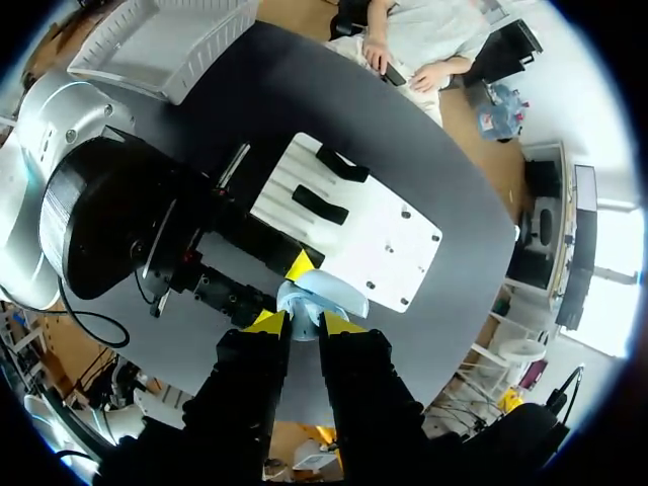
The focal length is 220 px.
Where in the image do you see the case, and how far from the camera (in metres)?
[323, 292], 0.117 metres

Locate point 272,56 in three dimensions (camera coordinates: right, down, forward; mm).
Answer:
(-62, -284, 246)

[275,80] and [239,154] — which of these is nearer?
[239,154]

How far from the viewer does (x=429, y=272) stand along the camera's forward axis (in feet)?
1.134

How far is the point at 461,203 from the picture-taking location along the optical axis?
35.0cm

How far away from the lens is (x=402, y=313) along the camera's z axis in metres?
0.342

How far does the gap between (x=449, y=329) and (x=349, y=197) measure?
1.275ft

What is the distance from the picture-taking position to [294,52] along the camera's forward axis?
0.251 meters

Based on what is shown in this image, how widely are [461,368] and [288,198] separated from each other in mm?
2528

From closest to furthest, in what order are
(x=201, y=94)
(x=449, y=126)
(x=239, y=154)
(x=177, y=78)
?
(x=239, y=154) < (x=177, y=78) < (x=201, y=94) < (x=449, y=126)

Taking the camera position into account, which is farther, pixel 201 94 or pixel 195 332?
pixel 195 332

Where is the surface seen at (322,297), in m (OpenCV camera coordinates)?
(0.006, 0.036, 0.124)

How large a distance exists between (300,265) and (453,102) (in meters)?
1.907

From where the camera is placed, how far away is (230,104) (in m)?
0.244

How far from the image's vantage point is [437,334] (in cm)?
37.8

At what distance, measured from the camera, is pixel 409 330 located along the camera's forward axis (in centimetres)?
35.2

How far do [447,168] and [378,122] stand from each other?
0.165 meters

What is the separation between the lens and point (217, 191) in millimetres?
107
